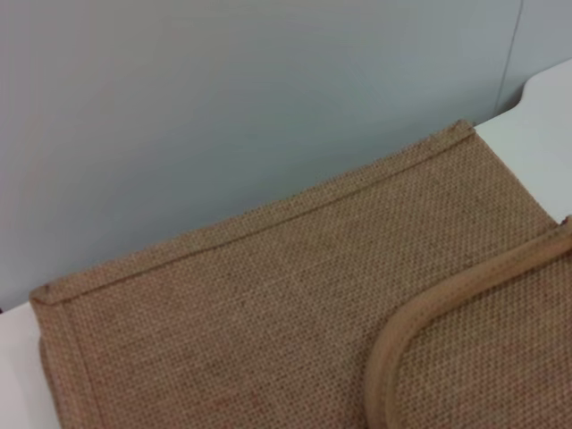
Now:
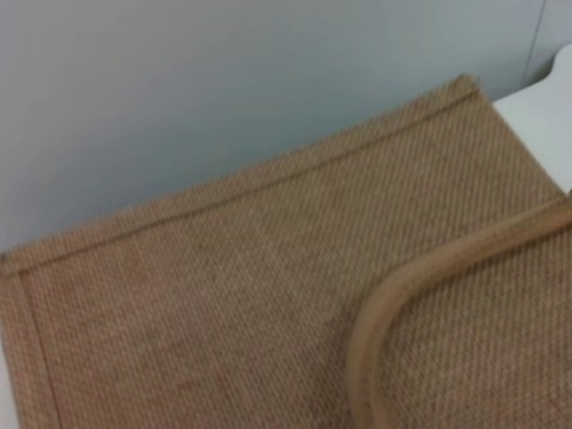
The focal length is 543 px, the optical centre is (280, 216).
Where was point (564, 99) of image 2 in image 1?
[537, 126]
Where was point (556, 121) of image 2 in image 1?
[532, 147]
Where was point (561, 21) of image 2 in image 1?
[529, 54]
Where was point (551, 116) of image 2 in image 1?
[527, 142]
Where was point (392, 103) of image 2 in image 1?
[384, 135]
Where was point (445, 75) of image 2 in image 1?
[430, 108]
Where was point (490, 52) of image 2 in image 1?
[468, 85]
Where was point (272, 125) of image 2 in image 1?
[280, 162]
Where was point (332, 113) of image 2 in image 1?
[332, 148]
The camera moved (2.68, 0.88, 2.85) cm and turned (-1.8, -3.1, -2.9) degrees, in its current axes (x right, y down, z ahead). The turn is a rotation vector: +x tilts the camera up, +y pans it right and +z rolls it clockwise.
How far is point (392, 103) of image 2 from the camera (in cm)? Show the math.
Same point in image 1: (384, 135)
Lens distortion: small
With the camera's turn undone = (384, 135) rotated by (1.8, 3.1, 2.9) degrees = (420, 123)
Shift in x = 420 - 392 = 28 px
Pixels from centre = 420 - 280 = 140 px
Depth = (focal length × move right - pixels from centre × move ahead) / shift = (543 × 2.68 - 140 × 2.85) / 28 = (1455.24 - 399) / 28 = 1056.24 / 28 = 37.7 cm
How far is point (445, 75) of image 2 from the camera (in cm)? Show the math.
Same point in image 1: (430, 108)
Lens distortion: small
With the camera's turn undone = (430, 108) rotated by (1.8, 3.1, 2.9) degrees = (469, 97)
Shift in x = 469 - 445 = 24 px
Pixels from centre = 469 - 280 = 189 px
Depth = (focal length × move right - pixels from centre × move ahead) / shift = (543 × 2.68 - 189 × 2.85) / 24 = (1455.24 - 538.65) / 24 = 916.59 / 24 = 38.2 cm
